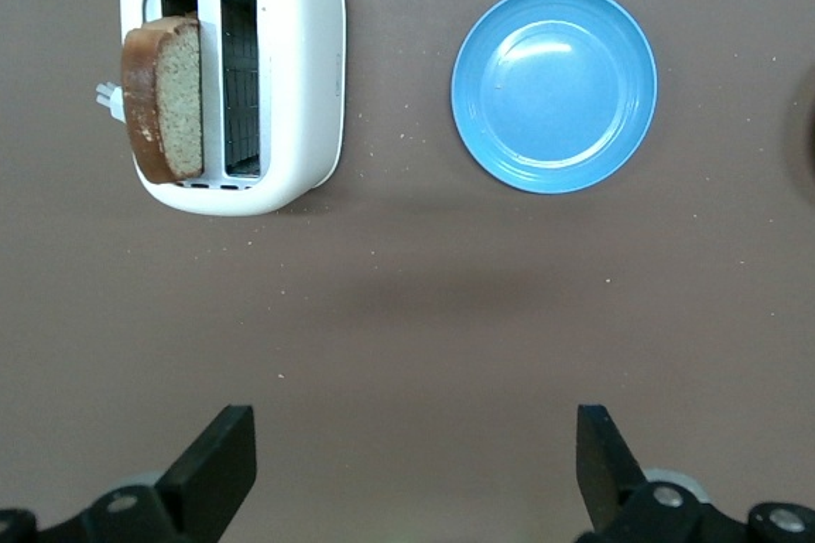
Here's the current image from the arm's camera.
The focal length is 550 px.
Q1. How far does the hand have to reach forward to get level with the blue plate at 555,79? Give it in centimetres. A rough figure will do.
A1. Roughly 39 cm ahead of the tips.

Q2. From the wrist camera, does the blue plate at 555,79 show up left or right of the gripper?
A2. Pretty sure it's right.

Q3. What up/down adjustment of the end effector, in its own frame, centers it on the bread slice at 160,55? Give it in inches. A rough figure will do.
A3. It's 5 in up.

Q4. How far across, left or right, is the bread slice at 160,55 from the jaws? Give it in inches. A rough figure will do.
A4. 6 in to the left, roughly.

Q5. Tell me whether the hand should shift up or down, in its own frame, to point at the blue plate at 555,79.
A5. Go up.

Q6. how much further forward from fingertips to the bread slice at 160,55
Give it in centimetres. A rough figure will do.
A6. Around 17 cm to go.

